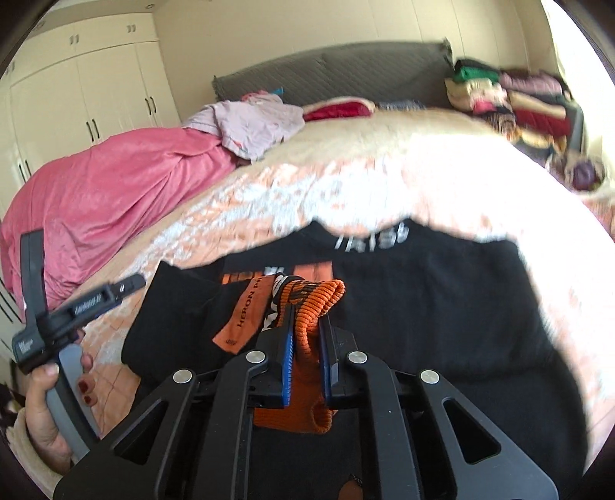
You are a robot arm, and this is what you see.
The estimated depth of the black sweatshirt located at column 441, row 307 from the camera is 19 cm.
The point at column 172, row 176 is at a depth of 58 cm.
The point at column 309, row 92 is more remote from the camera than the point at column 350, row 345 by 155 cm.
Measured from the camera, the point at column 278, row 422 is 8 cm away.
Taking depth into account, the point at column 350, row 345 and the black sweatshirt located at column 441, row 307 are 15 cm apart.
The depth of the point at column 305, row 360 is 9 cm.
In camera coordinates, the point at column 442, row 152 has a depth of 55 cm.
The actual distance between the point at column 479, row 373 and the point at column 309, row 92 is close to 207 cm.
